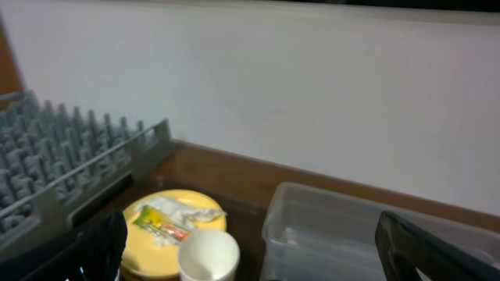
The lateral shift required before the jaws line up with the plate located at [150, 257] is 6 inches left.
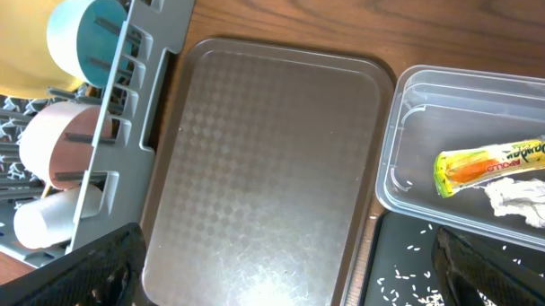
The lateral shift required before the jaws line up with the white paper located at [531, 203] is 10 inches right.
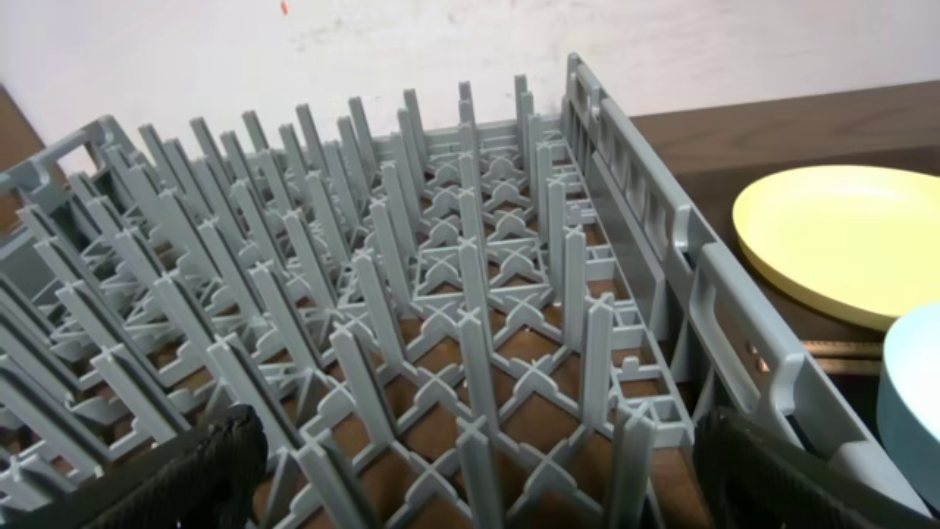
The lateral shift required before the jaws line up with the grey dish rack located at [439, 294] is 1 inch left.
